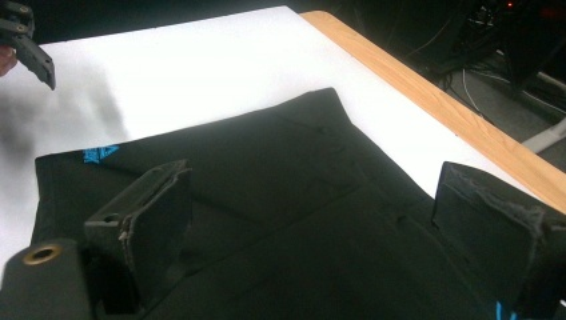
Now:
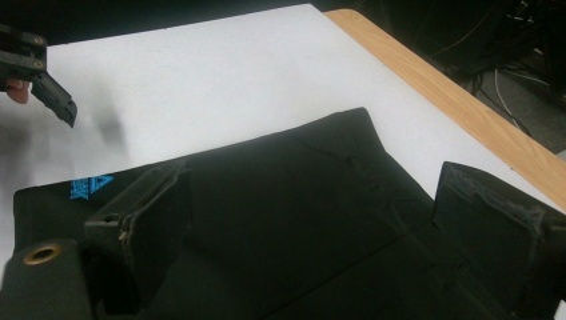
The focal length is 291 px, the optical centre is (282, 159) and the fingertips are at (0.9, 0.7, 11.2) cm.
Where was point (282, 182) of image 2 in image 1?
[264, 147]
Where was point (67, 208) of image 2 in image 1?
[81, 170]
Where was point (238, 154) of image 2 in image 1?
[226, 127]
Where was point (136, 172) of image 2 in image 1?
[139, 144]
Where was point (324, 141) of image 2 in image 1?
[299, 115]
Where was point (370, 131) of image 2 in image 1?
[338, 106]
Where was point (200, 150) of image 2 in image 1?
[193, 124]
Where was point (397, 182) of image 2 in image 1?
[361, 145]
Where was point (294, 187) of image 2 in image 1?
[275, 150]
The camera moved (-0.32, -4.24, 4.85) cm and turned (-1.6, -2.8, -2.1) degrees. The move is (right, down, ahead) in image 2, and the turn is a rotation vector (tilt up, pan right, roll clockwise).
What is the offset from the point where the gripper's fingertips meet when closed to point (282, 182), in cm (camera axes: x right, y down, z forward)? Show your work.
In image 1: (264, 147)
Lens distortion: small
Without the rotation = (264, 147) rotated by (1.6, 2.8, 2.1) degrees = (279, 138)
Disparity in y = 138 − 182 = -44 px
Pixels from centre = 138 − 159 = -21 px
Depth = (focal length × move down − pixels from centre × move ahead) / disparity = (291 × (-4.24) − (-21) × 4.85) / (-44) = (-1233.84 − (-101.85)) / (-44) = -1131.99 / (-44) = 25.7 cm
Right of the camera = (x − centre x) × depth / focal length = (282 − 282) × 25.7 / 291 = 0.0 cm
Down from the camera = (y − centre y) × depth / focal length = (182 − 159) × 25.7 / 291 = 2.0 cm
Offset = (right, down, depth) − fingertips = (0.0, 2.0, 25.7) − (0.9, 0.7, 11.2) = (-0.9, 1.3, 14.5) cm
If I closed now, would that point be between the fingertips? no
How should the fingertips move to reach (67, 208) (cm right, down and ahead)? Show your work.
In image 1: (81, 170)
Lens distortion: small
Without the rotation = (81, 170) rotated by (1.6, 2.8, 2.1) degrees = (101, 155)
Disparity in y = 155 − 208 = -53 px
Pixels from centre = 155 − 159 = -4 px
Depth = (focal length × move down − pixels from centre × move ahead) / disparity = (291 × (-4.24) − (-4) × 4.85) / (-53) = (-1233.84 − (-19.4)) / (-53) = -1214.44 / (-53) = 22.9 cm
Right of the camera ≈ -17.1 cm
Down from the camera ≈ 3.9 cm
Offset = (right, down, depth) − fingertips = (-17.1, 3.9, 22.9) − (0.9, 0.7, 11.2) = (-18.0, 3.2, 11.7) cm
If I closed now, would that point be between the fingertips? no
